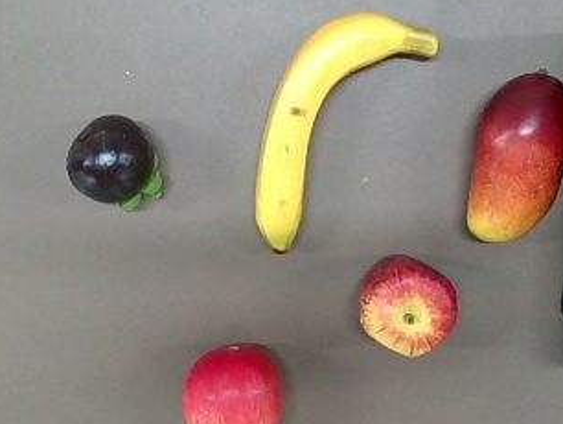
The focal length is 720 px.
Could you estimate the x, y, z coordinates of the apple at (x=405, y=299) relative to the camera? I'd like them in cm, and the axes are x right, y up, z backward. (7.9, -5.1, -49.2)
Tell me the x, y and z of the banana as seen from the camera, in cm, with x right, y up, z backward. (4.0, 12.5, -49.0)
